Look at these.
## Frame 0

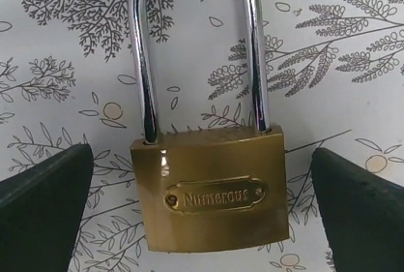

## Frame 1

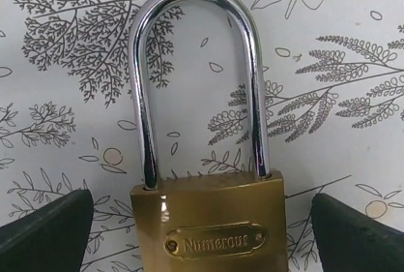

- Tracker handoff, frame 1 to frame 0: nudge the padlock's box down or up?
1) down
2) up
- 2) up
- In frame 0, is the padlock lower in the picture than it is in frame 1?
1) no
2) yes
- 1) no
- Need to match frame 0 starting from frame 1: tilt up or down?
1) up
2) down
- 2) down
